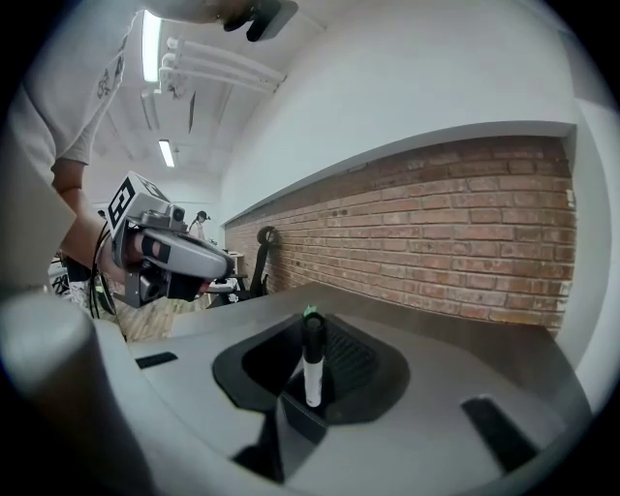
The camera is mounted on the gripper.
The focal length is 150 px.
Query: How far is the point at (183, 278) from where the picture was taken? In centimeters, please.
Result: 14.4
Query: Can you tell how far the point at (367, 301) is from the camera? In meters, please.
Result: 0.650
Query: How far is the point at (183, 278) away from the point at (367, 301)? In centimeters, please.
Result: 69.7
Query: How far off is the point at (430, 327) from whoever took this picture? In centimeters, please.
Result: 38.2
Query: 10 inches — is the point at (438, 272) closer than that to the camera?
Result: no
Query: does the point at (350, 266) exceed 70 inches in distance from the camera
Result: no
